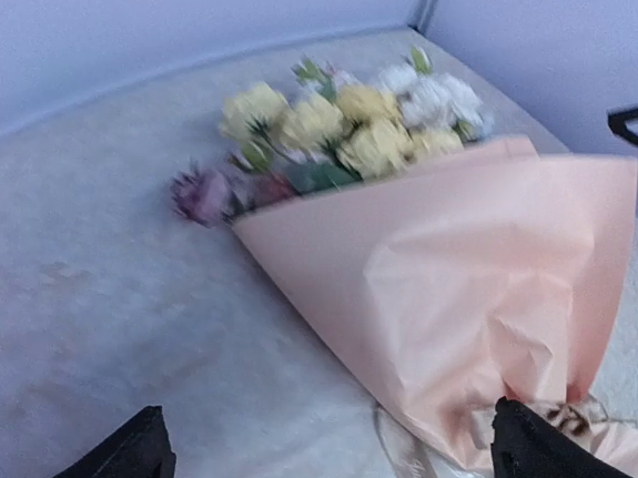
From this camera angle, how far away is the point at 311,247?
9.55 inches

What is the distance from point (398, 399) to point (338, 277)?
83 millimetres

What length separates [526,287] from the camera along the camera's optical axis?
0.838ft

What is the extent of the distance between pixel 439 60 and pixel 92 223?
57.0cm

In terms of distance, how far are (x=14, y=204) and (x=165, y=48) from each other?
0.269 m

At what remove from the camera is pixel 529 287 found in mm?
255

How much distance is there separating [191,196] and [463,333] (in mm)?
204

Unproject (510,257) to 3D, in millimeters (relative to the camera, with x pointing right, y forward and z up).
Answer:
(133, 250, -13)

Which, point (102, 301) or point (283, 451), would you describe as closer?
point (283, 451)

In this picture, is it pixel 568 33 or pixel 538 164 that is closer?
pixel 538 164

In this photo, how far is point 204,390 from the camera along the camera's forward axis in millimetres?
240

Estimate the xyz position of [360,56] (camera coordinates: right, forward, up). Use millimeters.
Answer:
(61, 541, 273)

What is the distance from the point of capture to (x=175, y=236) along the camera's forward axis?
0.304 m

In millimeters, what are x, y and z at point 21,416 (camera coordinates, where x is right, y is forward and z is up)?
(-205, 196, -122)

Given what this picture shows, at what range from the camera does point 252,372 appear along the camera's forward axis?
254 mm

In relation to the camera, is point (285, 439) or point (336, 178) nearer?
point (285, 439)

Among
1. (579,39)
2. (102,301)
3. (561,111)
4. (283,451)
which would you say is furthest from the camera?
(561,111)

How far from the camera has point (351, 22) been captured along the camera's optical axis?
1.959ft

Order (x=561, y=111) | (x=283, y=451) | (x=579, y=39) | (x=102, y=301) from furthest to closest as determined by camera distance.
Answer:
(x=561, y=111), (x=579, y=39), (x=102, y=301), (x=283, y=451)

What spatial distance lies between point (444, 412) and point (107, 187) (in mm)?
328

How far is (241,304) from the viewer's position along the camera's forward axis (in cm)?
28.2

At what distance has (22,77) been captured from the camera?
1.068 ft

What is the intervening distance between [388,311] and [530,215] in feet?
0.384
